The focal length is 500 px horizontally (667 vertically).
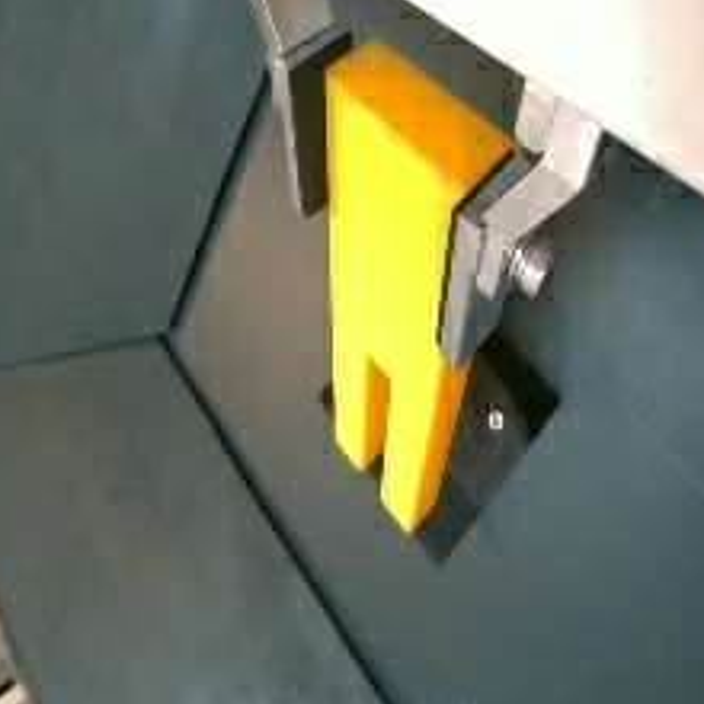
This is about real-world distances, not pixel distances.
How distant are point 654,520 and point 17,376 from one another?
53.8cm

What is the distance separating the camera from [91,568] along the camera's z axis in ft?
1.388

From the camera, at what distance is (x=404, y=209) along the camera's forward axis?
12.9 centimetres

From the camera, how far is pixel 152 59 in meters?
0.381

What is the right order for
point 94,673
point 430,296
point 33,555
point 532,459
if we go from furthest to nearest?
point 33,555, point 94,673, point 532,459, point 430,296

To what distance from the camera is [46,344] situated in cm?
48.2

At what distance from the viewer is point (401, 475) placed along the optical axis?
203 mm

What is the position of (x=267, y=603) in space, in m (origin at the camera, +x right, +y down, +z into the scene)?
(-0.070, 0.155, 0.412)

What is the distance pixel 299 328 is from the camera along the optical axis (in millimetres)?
407

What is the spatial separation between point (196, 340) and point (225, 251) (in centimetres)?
7.5

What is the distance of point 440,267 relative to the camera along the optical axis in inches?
5.01

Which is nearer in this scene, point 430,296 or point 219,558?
point 430,296

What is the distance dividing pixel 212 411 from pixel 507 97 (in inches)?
12.73

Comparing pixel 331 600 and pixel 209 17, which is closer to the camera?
pixel 209 17

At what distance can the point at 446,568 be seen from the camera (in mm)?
357

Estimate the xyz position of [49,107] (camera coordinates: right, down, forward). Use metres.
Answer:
(-0.236, -0.144, 0.393)

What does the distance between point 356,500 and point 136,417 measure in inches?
8.74
